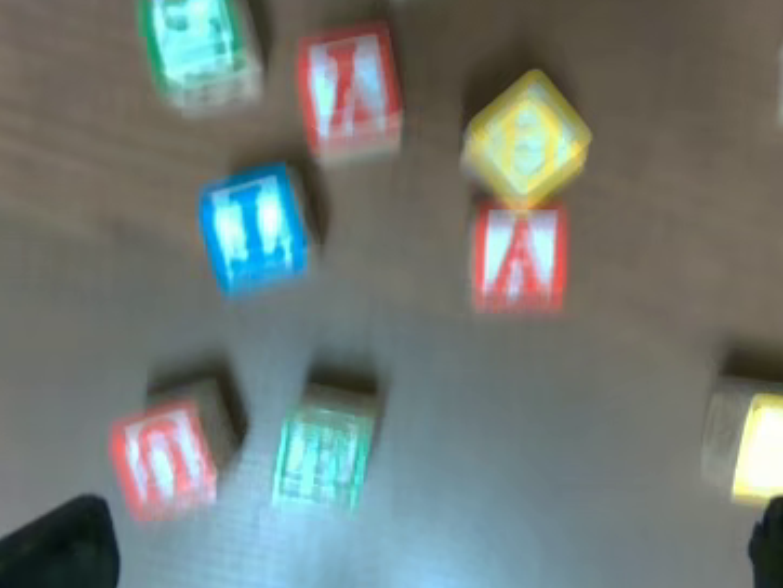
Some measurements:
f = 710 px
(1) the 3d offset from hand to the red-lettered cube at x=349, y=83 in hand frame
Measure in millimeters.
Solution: 25 millimetres left / 32 millimetres up / 161 millimetres forward
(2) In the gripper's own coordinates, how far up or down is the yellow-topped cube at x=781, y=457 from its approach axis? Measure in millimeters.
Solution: 84 millimetres down
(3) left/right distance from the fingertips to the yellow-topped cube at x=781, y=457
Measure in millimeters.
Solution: 120 millimetres right
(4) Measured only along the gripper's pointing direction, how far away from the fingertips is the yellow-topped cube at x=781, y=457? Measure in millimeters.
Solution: ~118 millimetres
